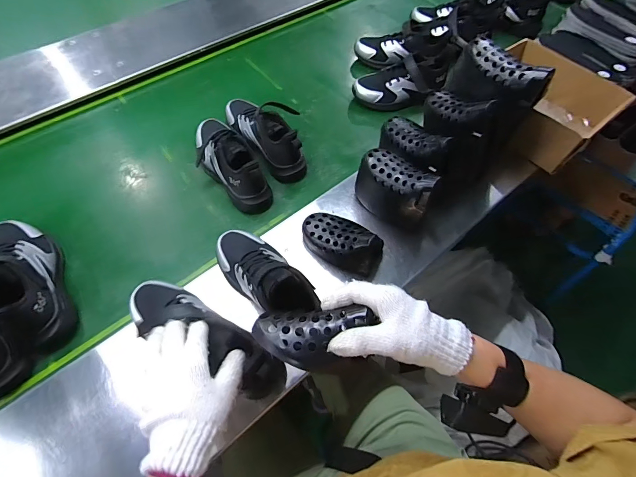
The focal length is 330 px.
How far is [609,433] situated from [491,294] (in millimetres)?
785

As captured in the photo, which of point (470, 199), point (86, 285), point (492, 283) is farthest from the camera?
point (492, 283)

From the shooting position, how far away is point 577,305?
4.345 feet

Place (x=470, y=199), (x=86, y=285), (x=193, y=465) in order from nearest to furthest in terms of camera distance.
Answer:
(x=193, y=465), (x=86, y=285), (x=470, y=199)

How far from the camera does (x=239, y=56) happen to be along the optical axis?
90.1 cm

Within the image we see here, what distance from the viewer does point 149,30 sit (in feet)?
3.101

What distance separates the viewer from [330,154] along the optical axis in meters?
0.750

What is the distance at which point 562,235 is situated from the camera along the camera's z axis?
1124mm

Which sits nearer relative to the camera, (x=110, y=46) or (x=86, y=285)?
(x=86, y=285)

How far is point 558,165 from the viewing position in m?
0.666

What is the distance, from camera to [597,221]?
0.988 meters

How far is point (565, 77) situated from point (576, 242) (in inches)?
22.28

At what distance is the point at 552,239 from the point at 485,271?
1.090 feet

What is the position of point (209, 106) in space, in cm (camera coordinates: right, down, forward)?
(-27.8, -33.8, 85.0)

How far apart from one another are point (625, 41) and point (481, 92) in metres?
0.499

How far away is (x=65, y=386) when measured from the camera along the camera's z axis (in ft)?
1.558

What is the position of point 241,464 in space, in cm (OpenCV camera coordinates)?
(-13.7, 40.3, 59.3)

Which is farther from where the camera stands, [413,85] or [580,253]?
[580,253]

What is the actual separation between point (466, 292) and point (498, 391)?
74.7 cm

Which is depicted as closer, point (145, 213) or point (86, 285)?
point (86, 285)

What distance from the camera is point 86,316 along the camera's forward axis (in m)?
0.549

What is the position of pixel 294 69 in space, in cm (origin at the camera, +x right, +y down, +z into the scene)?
(-6.4, -46.1, 90.4)

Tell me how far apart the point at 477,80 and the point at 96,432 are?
810mm
